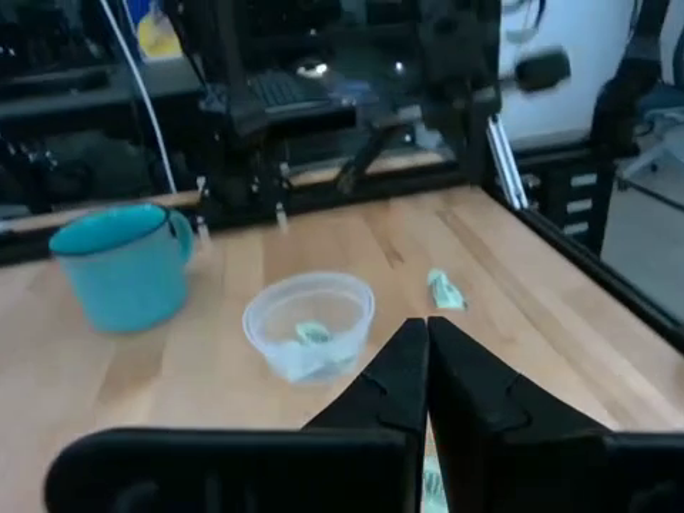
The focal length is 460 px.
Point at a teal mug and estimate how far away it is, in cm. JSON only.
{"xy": [120, 248], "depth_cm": 40.7}
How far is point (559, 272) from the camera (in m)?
0.49
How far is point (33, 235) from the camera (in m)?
0.63
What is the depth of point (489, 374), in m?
0.07
